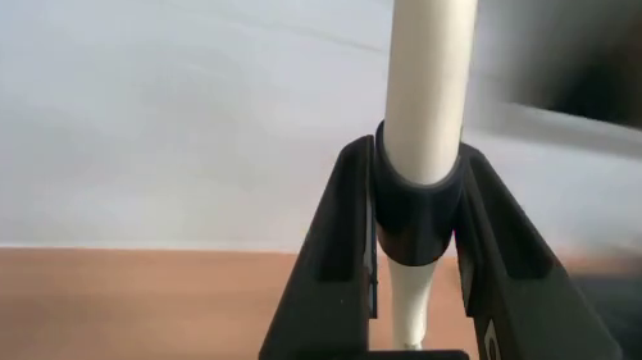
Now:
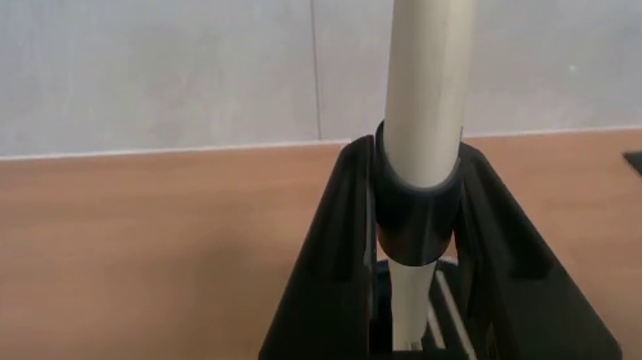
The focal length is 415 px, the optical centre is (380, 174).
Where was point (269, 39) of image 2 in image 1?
[209, 158]
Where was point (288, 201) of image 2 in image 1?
[205, 309]
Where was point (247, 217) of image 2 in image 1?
[164, 324]
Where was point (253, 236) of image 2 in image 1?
[169, 345]
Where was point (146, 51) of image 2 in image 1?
[84, 154]
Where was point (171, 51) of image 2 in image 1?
[109, 157]
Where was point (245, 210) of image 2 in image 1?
[161, 317]
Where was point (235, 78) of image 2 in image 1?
[167, 186]
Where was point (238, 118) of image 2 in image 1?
[162, 220]
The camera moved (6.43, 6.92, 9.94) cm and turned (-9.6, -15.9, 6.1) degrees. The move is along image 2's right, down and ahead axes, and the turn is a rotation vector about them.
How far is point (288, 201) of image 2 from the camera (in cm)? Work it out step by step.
Match in image 1: (205, 309)
Lens distortion: small
Corrected for the turn = (205, 309) rotated by (9.6, 15.9, -6.1) degrees = (343, 239)
Parallax in x = 343 - 288 = 55 px
Pixels from centre = 343 - 380 = -37 px
Depth = (focal length * move right - pixels from centre * move ahead) / parallax = (415 * 6.43 - (-37) * 9.94) / 55 = (2668.45 - (-367.78)) / 55 = 3036.23 / 55 = 55.2 cm
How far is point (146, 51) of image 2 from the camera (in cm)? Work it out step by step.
Match in image 1: (84, 154)
Lens distortion: too large to triangulate
Depth: about 53.9 cm
